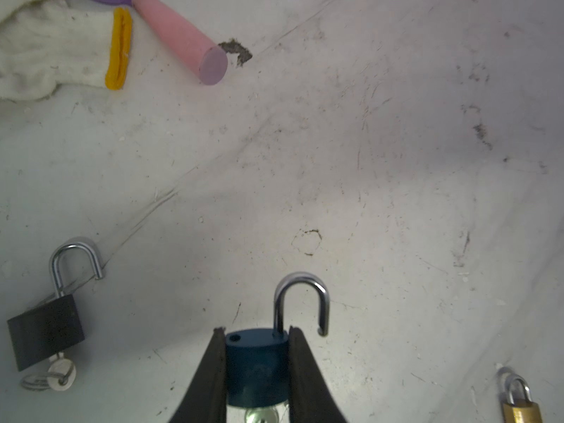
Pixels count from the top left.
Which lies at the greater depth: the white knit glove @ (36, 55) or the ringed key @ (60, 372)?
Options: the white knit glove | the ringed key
the white knit glove
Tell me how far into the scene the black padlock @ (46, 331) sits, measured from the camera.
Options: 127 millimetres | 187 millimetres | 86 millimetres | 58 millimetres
127 millimetres
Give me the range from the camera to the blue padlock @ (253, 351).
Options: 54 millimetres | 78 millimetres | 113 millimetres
78 millimetres
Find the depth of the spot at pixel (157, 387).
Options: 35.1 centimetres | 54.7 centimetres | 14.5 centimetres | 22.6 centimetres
14.5 centimetres
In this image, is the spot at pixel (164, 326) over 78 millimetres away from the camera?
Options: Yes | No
Yes
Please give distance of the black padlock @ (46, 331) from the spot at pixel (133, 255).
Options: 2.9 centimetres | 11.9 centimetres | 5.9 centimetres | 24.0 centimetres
5.9 centimetres
